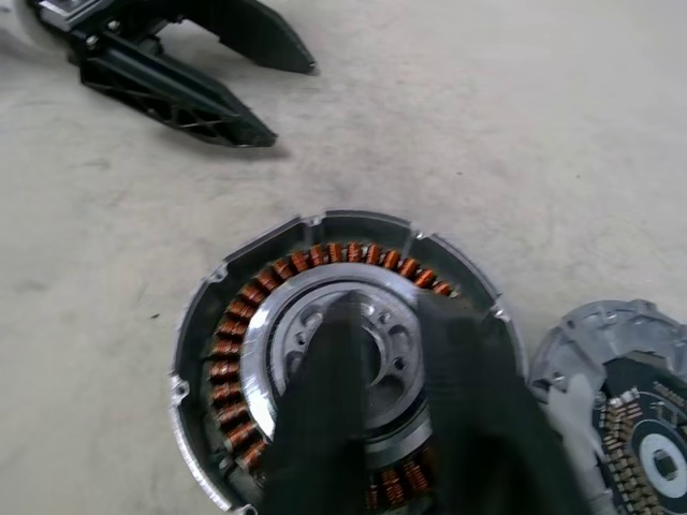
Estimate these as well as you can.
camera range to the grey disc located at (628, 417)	11 centimetres
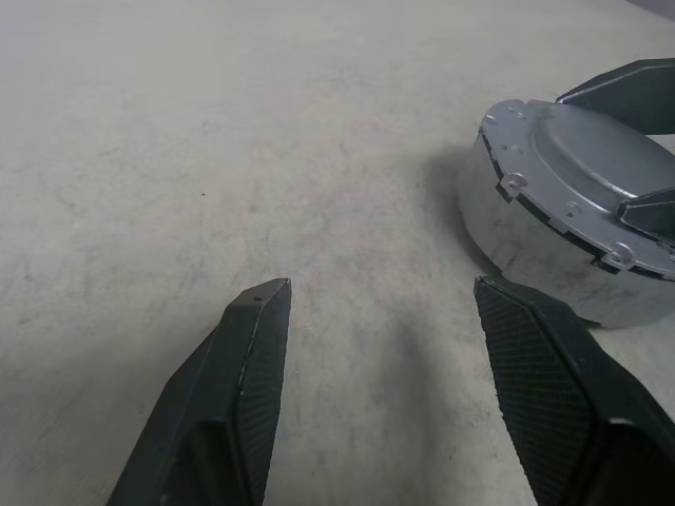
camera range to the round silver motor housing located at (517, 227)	12 centimetres
